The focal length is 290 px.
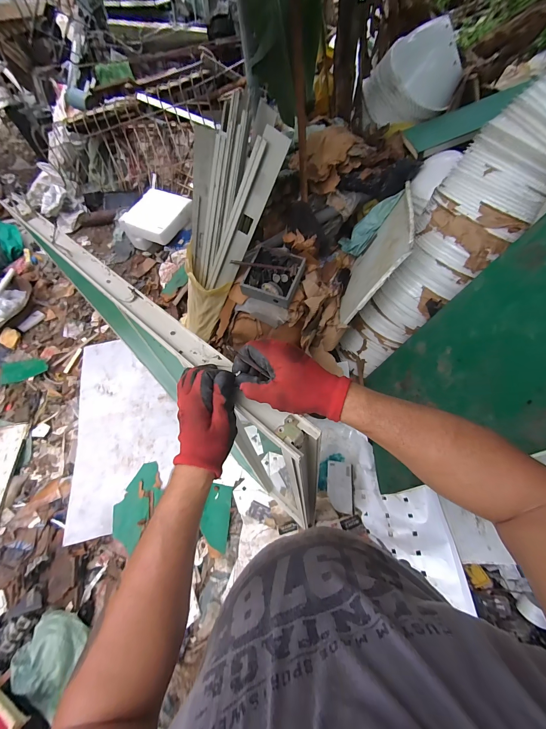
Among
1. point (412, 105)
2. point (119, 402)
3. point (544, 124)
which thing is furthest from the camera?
point (119, 402)

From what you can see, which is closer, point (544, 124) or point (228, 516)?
point (544, 124)

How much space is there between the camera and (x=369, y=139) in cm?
150.9

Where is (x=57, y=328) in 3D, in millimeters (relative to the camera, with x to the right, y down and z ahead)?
(-1685, -278, 2251)

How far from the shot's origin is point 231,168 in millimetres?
1119

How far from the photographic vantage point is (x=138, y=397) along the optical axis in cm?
178.9

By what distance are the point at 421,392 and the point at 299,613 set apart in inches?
40.20

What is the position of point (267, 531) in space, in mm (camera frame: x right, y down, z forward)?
(-27, 771, 1330)

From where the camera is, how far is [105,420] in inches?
68.45

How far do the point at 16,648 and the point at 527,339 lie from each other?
219.1 centimetres

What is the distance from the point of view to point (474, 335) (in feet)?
3.199

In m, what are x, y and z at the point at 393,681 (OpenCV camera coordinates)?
(0.083, 0.220, 0.200)

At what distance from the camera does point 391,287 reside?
1.285 metres

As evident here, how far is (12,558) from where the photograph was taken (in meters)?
1.384

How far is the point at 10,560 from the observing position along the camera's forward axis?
1.383 m

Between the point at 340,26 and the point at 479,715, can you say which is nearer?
the point at 479,715

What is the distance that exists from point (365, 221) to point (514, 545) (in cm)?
146.7

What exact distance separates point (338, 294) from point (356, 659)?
1382mm

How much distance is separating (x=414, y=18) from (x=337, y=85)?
598mm

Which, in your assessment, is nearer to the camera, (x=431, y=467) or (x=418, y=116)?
(x=431, y=467)

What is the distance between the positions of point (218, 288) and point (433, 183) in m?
1.095

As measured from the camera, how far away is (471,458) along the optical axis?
300mm

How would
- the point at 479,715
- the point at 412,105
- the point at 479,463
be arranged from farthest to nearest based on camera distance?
1. the point at 412,105
2. the point at 479,463
3. the point at 479,715
